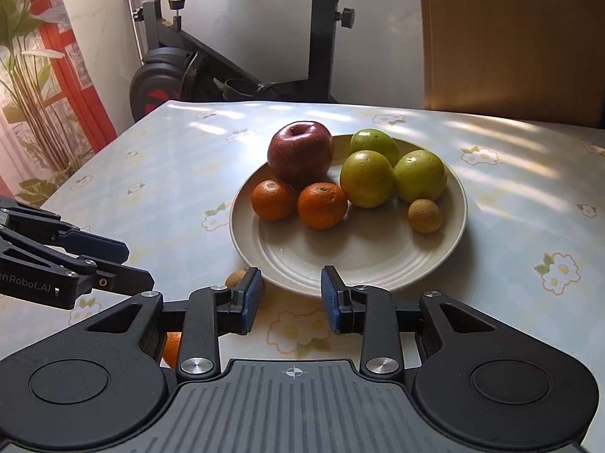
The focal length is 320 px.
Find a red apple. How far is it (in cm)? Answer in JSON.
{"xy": [301, 149], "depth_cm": 27.1}
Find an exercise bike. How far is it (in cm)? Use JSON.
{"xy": [179, 67], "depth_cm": 92.9}
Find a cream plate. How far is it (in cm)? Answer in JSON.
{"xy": [374, 248], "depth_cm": 23.7}
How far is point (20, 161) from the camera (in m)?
0.59
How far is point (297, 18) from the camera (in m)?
0.98
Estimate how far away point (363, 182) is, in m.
0.25
